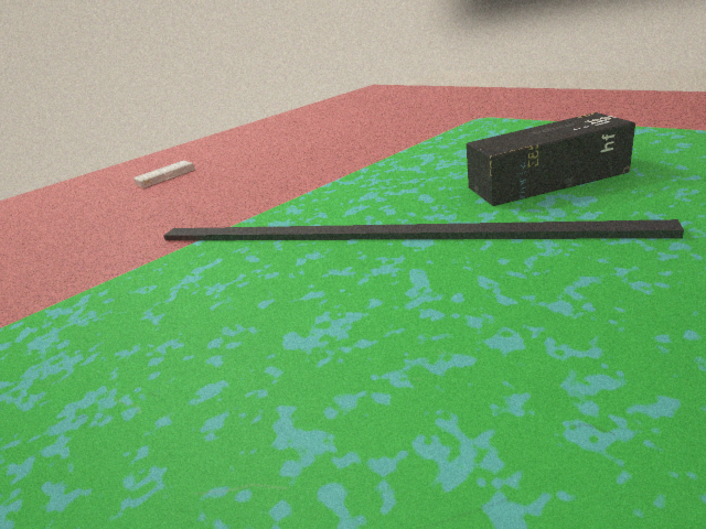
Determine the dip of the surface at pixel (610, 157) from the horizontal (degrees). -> roughly 90 degrees
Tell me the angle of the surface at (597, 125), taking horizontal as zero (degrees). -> roughly 1 degree
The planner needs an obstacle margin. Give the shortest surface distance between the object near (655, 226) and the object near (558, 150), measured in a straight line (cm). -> roughly 3 cm
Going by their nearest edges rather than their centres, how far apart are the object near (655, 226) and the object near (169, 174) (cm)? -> roughly 14 cm
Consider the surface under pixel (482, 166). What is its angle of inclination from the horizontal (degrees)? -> roughly 90 degrees
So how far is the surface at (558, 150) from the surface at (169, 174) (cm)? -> roughly 34 cm
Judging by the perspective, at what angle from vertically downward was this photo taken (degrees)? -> roughly 61 degrees
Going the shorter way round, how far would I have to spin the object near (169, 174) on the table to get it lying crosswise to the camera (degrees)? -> roughly 40 degrees
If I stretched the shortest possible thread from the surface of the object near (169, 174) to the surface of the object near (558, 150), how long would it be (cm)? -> roughly 28 cm
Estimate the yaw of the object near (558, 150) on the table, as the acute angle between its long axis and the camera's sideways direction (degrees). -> roughly 11 degrees
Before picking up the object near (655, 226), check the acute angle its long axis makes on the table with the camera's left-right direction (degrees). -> roughly 19 degrees
